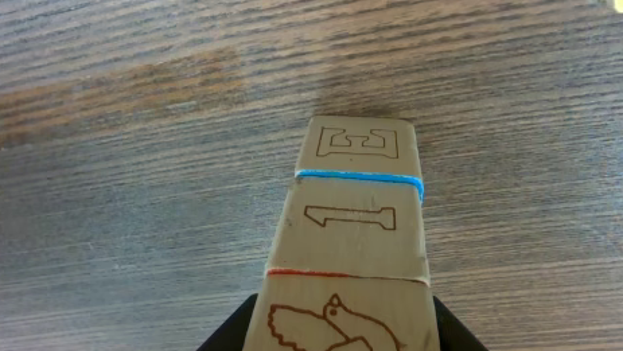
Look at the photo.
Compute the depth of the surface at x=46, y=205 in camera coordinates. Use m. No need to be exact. 0.16 meters.
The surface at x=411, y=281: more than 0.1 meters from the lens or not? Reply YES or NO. NO.
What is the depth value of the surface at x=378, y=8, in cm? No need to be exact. 11 centimeters.
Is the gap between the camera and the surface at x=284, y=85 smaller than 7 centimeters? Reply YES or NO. NO.
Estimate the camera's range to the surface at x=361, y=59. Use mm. 117 millimeters.
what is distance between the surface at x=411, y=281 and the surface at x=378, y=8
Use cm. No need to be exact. 7 centimeters.
